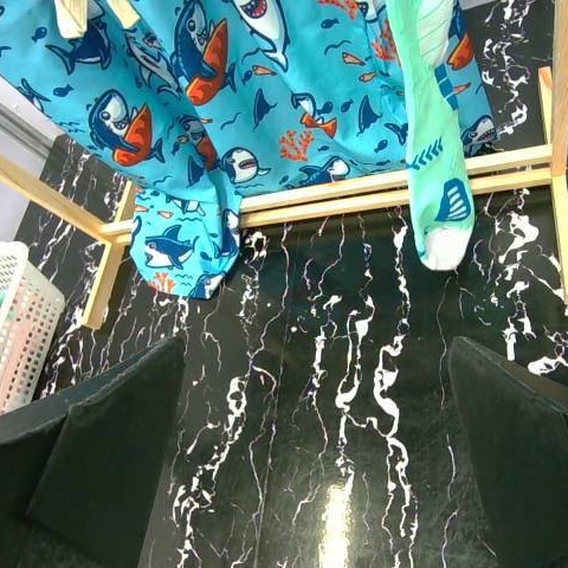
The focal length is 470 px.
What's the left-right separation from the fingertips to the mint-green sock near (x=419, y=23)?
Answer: Around 6.6 centimeters right.
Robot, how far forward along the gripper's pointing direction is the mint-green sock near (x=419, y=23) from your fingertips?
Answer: 23.9 centimeters forward.
